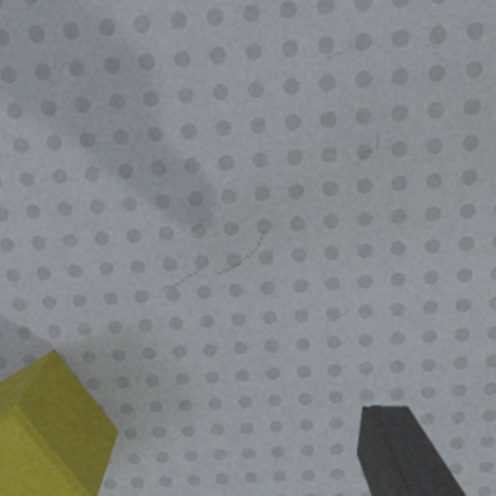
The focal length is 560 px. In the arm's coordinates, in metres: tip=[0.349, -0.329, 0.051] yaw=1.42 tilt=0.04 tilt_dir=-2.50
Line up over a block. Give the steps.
Block: at (29, 437)
Spot straight below the gripper: (180, 309)
Error right in the picture ≈ -0.033 m
Error up in the picture ≈ -0.020 m
Picture right, in the arm's axes = (cos(yaw), sin(yaw)) = (cos(1.42), sin(1.42)) = (0.150, 0.989)
Picture up, in the arm's axes = (-sin(yaw), cos(yaw)) = (-0.989, 0.150)
Move = error right * picture right + error up * picture up = -0.033 * (0.150, 0.989) + (-0.020) * (-0.989, 0.150) = (0.015, -0.036) m
New position = tip + move = (0.349, -0.329) + (0.015, -0.036) = (0.364, -0.365) m
Length of the move = sqrt(0.015^2 + (-0.036)^2) = 0.039 m
Lined up to begin with (within 0.02 m)? 0.039 >= 0.02, so no
